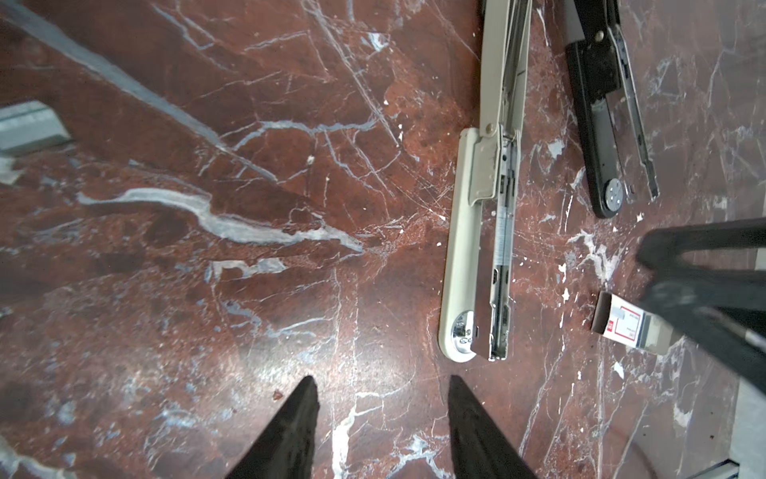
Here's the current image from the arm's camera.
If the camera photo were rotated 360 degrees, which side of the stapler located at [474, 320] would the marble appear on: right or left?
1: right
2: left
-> 2
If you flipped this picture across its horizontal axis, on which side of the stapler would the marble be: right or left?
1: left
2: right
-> 1
